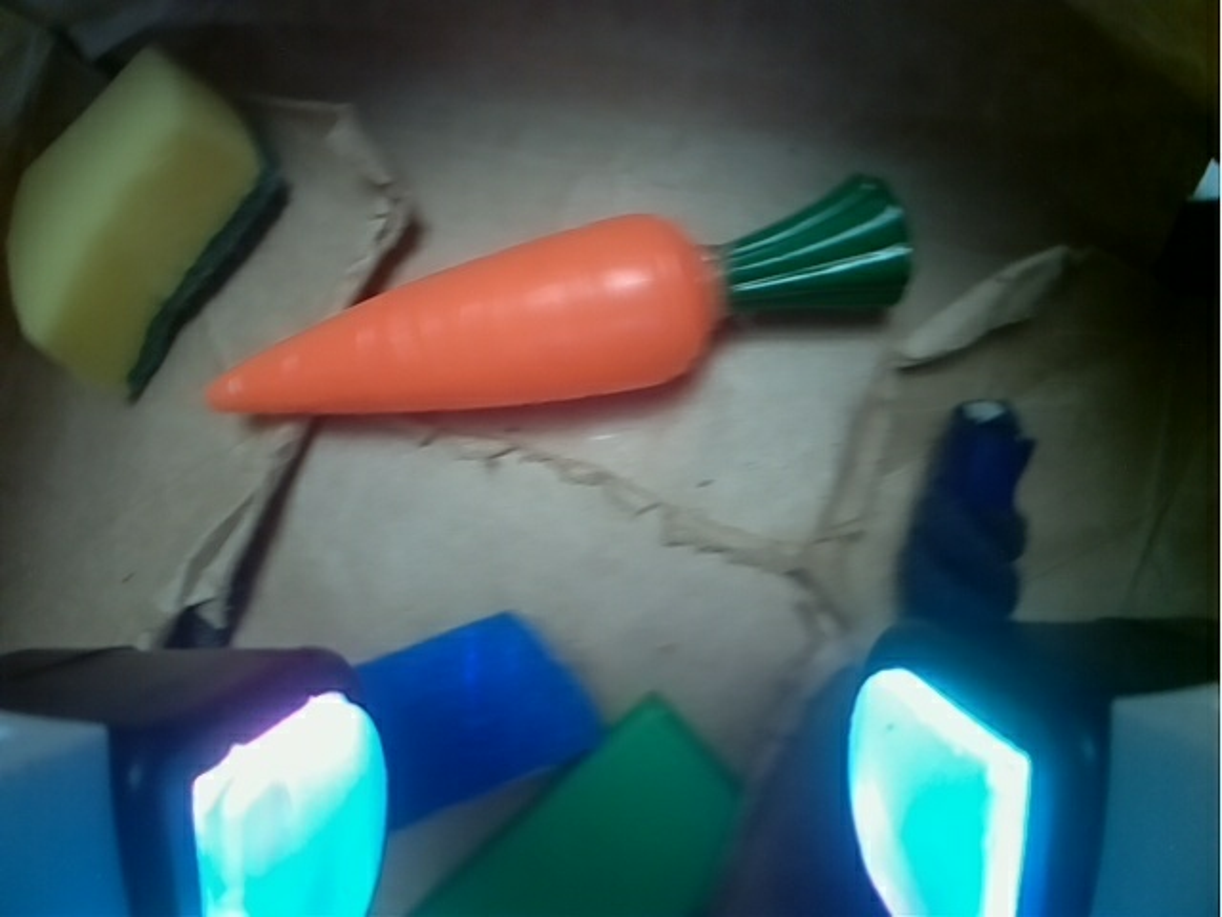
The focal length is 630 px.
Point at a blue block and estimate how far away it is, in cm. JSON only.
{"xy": [466, 703], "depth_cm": 9.9}
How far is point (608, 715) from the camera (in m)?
0.110
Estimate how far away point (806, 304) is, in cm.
10.2
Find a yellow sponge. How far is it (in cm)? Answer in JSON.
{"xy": [119, 213], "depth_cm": 10.8}
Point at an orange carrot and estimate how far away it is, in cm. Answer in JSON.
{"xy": [499, 341], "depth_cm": 10.0}
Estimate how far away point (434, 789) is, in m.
0.097
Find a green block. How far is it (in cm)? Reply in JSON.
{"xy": [602, 826], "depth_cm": 9.7}
